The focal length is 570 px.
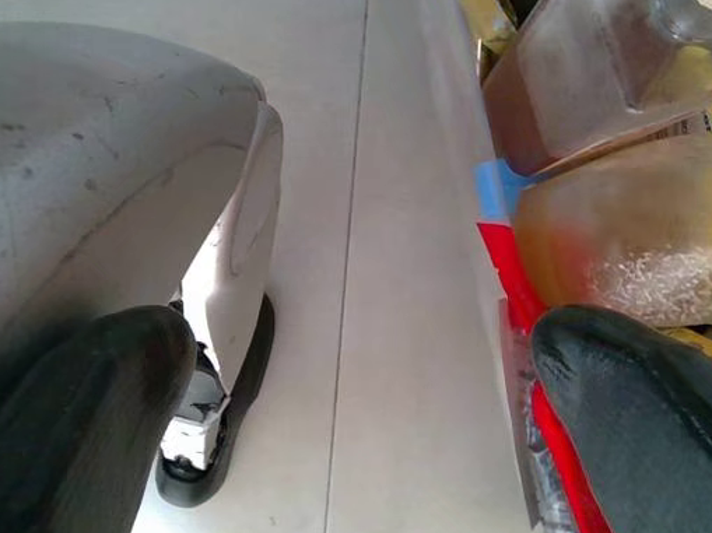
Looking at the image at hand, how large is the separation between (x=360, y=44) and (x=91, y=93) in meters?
0.53

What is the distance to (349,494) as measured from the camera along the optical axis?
21.06 inches

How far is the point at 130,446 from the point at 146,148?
0.189 ft

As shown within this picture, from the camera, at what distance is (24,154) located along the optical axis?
8.3 cm

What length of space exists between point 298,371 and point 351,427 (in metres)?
0.07

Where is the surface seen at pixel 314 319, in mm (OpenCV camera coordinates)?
(-42, 52, 552)

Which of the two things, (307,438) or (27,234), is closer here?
(27,234)

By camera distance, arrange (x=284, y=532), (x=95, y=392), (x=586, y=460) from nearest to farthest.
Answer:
(x=95, y=392)
(x=586, y=460)
(x=284, y=532)

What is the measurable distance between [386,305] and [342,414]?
0.372ft

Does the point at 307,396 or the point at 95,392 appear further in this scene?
the point at 307,396

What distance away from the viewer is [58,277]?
81mm

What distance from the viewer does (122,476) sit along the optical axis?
0.235 ft

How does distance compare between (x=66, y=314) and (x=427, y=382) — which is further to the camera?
(x=427, y=382)

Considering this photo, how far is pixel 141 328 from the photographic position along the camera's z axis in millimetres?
82

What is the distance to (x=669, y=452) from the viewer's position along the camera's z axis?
0.07m

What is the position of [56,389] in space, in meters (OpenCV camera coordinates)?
(-0.035, 0.014, 0.065)

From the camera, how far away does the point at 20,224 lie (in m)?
0.08

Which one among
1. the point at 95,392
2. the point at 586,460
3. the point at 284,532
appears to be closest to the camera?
the point at 95,392

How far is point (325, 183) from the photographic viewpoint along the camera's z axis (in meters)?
0.57

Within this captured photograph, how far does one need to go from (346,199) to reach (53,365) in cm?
51.1

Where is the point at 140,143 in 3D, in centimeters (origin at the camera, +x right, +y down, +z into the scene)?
(-4.1, -2.3, 10.5)

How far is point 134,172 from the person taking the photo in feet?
0.34
